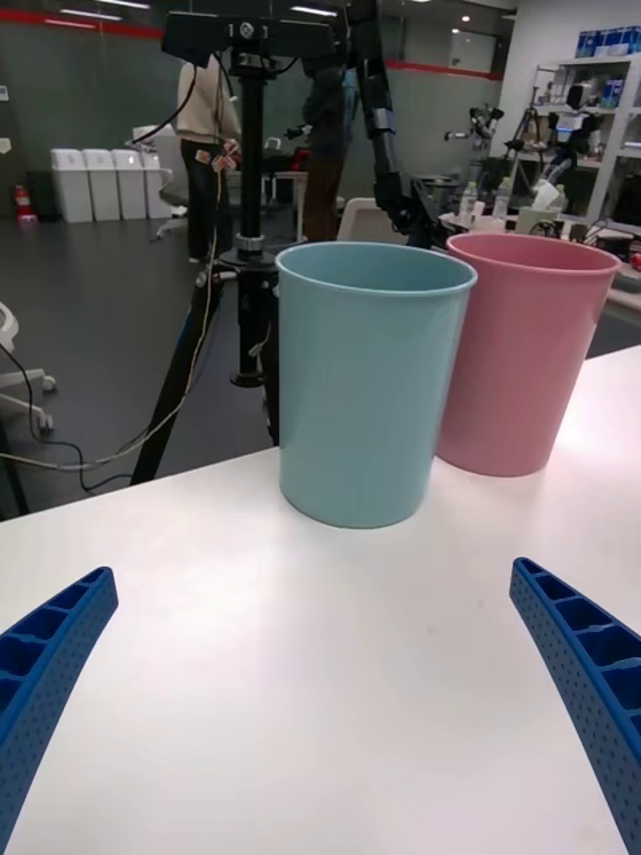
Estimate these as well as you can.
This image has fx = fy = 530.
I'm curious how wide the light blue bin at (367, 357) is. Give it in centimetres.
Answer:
The light blue bin at (367, 357) measures 14.1 cm across.
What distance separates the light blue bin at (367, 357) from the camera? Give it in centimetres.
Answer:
The light blue bin at (367, 357) is at a depth of 38.5 cm.
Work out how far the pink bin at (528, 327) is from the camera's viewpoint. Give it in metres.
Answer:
From the viewpoint of this photo, the pink bin at (528, 327) is 0.472 m away.
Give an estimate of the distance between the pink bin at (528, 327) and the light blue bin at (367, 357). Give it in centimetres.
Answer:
The 3D distance between the pink bin at (528, 327) and the light blue bin at (367, 357) comes to 18.0 cm.
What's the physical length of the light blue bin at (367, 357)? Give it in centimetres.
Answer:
Tip to tip, the light blue bin at (367, 357) measures about 26.5 cm.
